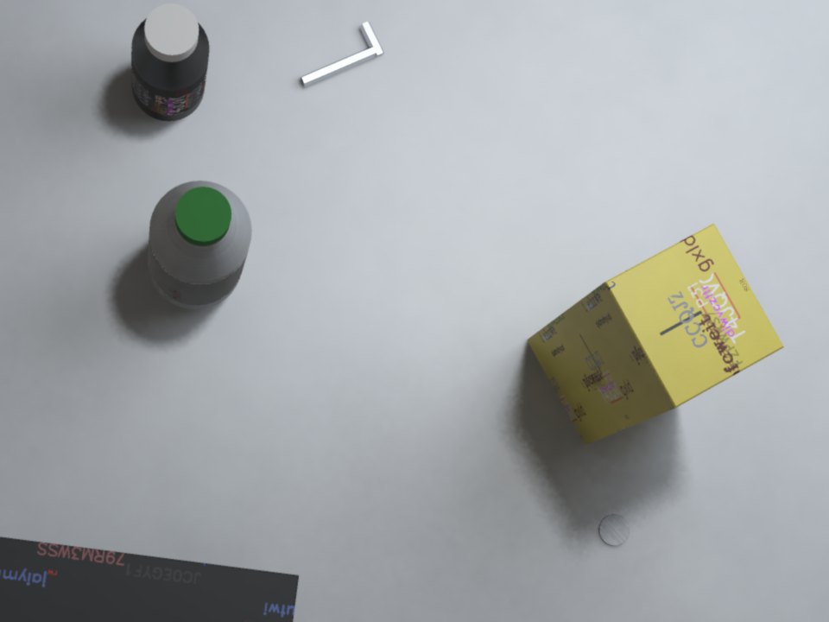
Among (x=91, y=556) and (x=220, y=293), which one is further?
(x=220, y=293)

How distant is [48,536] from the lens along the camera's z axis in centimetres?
109.7

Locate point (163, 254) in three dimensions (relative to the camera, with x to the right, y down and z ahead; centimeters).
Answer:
(-13.8, -3.1, 103.3)

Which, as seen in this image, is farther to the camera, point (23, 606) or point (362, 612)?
point (362, 612)

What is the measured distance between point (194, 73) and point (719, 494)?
0.411m

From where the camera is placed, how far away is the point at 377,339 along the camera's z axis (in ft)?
3.759

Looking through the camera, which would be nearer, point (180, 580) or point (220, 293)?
point (180, 580)

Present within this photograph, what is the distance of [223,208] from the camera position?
1.004m

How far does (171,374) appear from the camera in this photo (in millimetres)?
1124

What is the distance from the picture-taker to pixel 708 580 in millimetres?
1151

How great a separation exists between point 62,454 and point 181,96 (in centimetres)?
22.3

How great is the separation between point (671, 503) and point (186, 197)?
0.366 metres

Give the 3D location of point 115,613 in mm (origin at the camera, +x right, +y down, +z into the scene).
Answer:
(-144, 145, 900)

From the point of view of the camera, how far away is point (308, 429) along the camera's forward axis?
113.0cm

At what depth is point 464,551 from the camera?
113.2 centimetres

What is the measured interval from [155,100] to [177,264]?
0.421ft

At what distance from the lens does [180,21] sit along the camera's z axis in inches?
41.15
